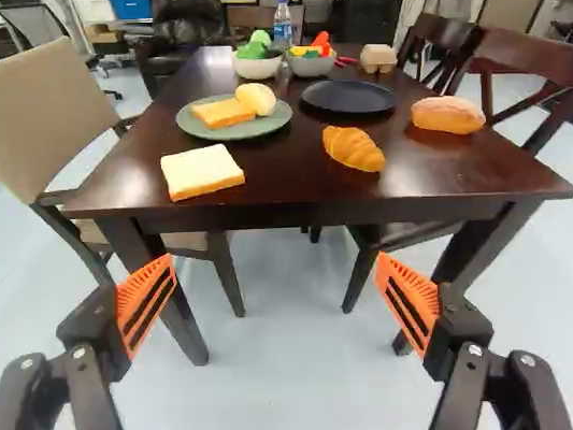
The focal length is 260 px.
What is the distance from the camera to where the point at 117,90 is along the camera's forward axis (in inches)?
116.20

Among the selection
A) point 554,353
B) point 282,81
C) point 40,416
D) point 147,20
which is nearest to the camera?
point 40,416

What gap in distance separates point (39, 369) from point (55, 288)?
1.35 metres

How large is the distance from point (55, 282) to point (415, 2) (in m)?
5.08

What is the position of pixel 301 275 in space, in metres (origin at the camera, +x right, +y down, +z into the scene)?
(0.065, 0.270, 1.151)

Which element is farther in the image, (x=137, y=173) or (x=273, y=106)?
(x=273, y=106)

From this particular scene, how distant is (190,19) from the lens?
2605 millimetres

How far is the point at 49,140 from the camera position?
63.4 cm

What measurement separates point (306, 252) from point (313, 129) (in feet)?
2.57

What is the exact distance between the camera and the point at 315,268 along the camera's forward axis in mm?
1183

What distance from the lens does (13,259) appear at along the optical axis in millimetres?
1169

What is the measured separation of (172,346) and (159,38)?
2.96m

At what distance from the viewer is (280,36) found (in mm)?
861

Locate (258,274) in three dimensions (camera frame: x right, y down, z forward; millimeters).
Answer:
(-126, 267, 1146)

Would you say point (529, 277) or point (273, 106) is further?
point (529, 277)

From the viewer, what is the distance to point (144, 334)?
138mm

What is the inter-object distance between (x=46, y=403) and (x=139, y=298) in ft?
0.17

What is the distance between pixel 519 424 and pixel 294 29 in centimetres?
147.7

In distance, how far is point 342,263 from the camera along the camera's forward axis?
1.21 metres

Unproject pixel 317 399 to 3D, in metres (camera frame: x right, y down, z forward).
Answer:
(0.098, 0.585, 0.826)

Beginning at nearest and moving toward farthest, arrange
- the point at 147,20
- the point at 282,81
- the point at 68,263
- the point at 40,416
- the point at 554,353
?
the point at 40,416
the point at 282,81
the point at 554,353
the point at 68,263
the point at 147,20

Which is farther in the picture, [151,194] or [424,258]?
[424,258]

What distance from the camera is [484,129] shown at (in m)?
0.57
